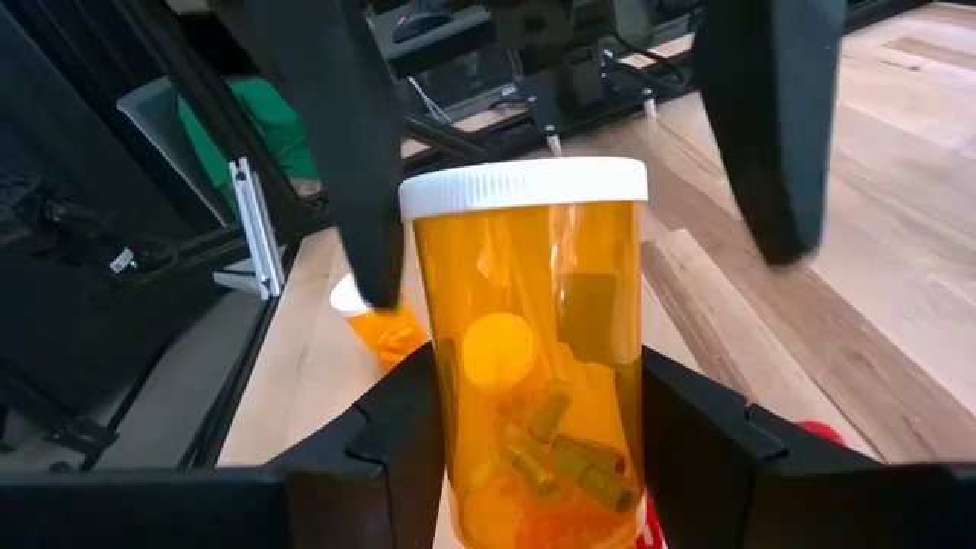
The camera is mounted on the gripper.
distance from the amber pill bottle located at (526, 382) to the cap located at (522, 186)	3.1 centimeters
